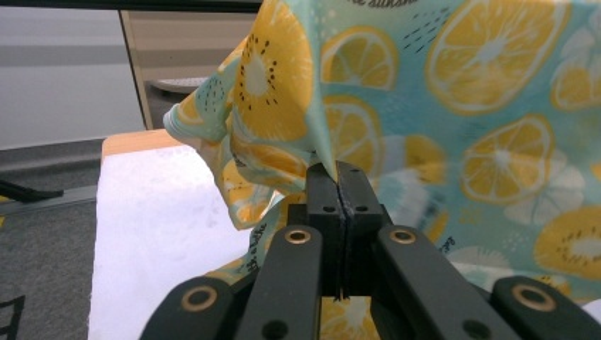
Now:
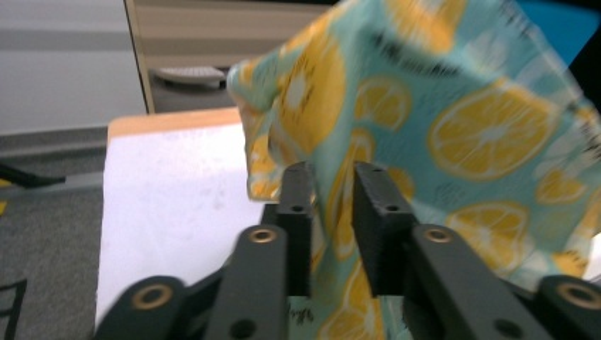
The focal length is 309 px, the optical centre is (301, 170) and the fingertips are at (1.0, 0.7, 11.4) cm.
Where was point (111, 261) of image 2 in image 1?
[103, 284]
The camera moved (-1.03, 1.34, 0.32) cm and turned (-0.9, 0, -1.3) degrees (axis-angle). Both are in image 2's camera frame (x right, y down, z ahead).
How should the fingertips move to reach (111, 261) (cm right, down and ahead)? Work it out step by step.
In image 1: (103, 284)
Lens distortion: small
With the camera's turn undone = (103, 284) rotated by (0.9, 0, 1.3) degrees = (102, 274)
Parallax in y = 274 − 261 = 13 px
Pixels from centre = 274 − 170 = 104 px
Depth = (focal length × move down − pixels from centre × move ahead) ÷ parallax = (309 × 1.34 − 104 × 0.32) ÷ 13 = (414.06 − 33.28) ÷ 13 = 380.78 ÷ 13 = 29.3 cm
Right of the camera ≈ -18.2 cm
Down from the camera ≈ 8.8 cm
Offset = (right, down, depth) − fingertips = (-18.2, 8.8, 29.3) − (1.0, 0.7, 11.4) = (-19.2, 8.1, 17.9) cm
Between the fingers? no
